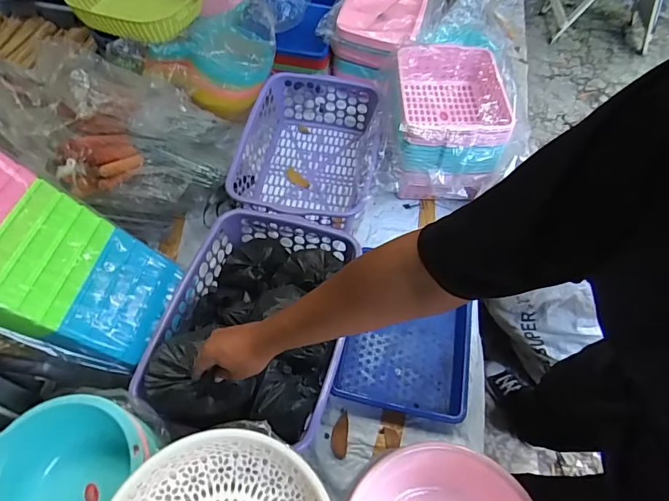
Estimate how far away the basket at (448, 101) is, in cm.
100.0
